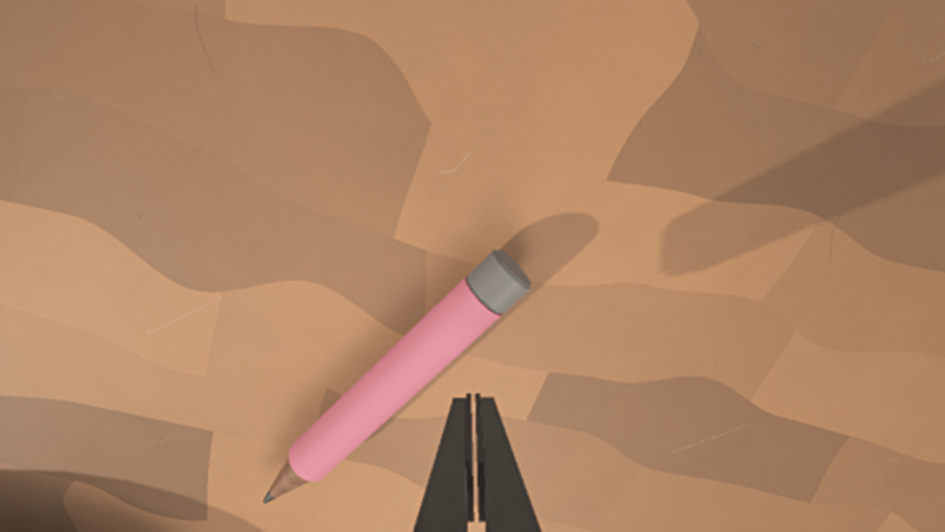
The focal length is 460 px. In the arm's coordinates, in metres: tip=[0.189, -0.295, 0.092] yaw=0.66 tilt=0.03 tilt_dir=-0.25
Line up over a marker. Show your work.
Marker: pixel (403, 370)
Where the gripper would land: (469, 340)
Error right in the image ≈ -0.020 m
Error up in the image ≈ 0.000 m
Image right, in the arm's axes = (cos(yaw), sin(yaw)) = (cos(0.66), sin(0.66)) = (0.790, 0.613)
Image up, in the arm's axes = (-sin(yaw), cos(yaw)) = (-0.613, 0.790)
Move = error right × image right + error up × image up = -0.020 × (0.790, 0.613) + 0.000 × (-0.613, 0.790) = (-0.016, -0.012) m
New position = tip + move = (0.189, -0.295) + (-0.016, -0.012) = (0.173, -0.307) m
Length of the move = √((-0.016)² + (-0.012)²) = 0.02000 m
Lined up before the move (within 0.02 m)? 0.02000 ≥ 0.02, so no
